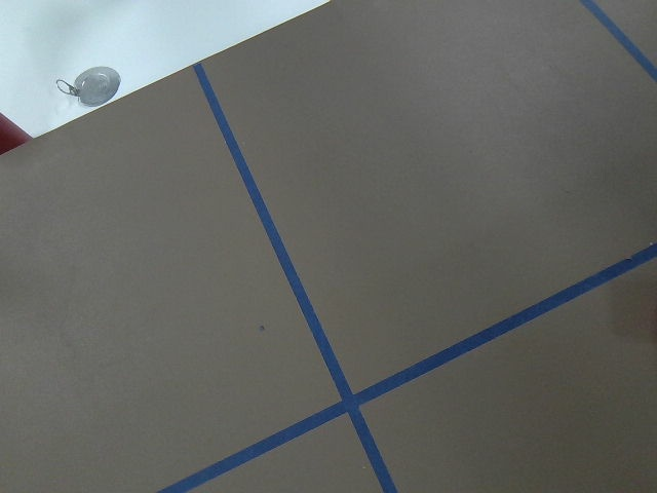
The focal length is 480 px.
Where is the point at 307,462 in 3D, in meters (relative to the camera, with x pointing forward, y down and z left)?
(0.390, 0.176, 0.017)

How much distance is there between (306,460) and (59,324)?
270mm

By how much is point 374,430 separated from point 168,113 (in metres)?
0.388

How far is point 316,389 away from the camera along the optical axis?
408 mm

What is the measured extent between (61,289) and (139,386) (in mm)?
132

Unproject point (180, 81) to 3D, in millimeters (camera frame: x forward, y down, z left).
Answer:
(534, -187, 166)

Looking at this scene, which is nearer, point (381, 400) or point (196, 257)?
point (381, 400)

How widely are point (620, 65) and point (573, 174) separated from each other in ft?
0.438

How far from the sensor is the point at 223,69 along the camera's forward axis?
53.2 cm

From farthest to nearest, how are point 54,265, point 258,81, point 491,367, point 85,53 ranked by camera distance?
point 85,53 > point 258,81 > point 54,265 > point 491,367

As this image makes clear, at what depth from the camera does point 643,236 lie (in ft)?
1.365

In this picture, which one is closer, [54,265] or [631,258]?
[631,258]

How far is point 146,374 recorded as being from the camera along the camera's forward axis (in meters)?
0.431

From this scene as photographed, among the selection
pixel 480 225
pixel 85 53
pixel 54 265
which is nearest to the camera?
pixel 480 225

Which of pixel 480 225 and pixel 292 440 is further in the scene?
pixel 480 225

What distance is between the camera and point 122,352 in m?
0.441

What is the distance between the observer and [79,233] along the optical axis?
48.7cm

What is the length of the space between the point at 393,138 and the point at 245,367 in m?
0.262

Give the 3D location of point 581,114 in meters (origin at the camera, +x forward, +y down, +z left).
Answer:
(0.461, -0.130, -0.245)

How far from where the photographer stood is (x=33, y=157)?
1.724ft

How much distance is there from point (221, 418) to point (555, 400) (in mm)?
278

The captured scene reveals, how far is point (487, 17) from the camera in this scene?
51.0 cm

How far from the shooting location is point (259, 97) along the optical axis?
0.514 m
